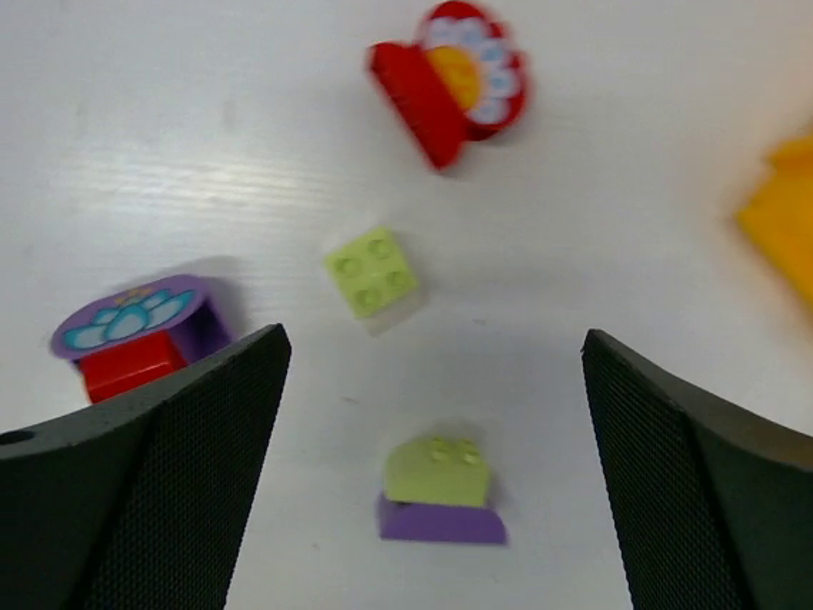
Question: Give me the width of the square yellow-green brick at column 373, row 275, please. Round it. Use a full sentence.
Answer: Width-wise, the square yellow-green brick at column 373, row 275 comes in at 3 cm.

Question: The pale green four-stud lego at column 433, row 470: how wide? Round it. Use a full sentence.
Answer: The pale green four-stud lego at column 433, row 470 has a width of 3 cm.

Question: Estimate the actual length of the pale green four-stud lego at column 433, row 470. Round it. Use a full sentence.
Answer: The length of the pale green four-stud lego at column 433, row 470 is about 5 cm.

